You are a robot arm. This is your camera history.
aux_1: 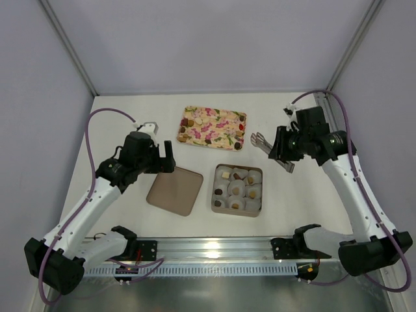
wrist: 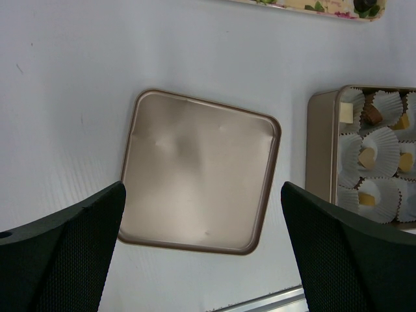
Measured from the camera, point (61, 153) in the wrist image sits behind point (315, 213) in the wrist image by 7.1 in.
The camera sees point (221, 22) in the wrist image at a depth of 12.2 in.
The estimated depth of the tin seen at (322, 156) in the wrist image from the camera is 12.5 in.
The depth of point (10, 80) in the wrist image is 10.5 in.
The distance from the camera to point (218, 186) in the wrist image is 12.9 in.
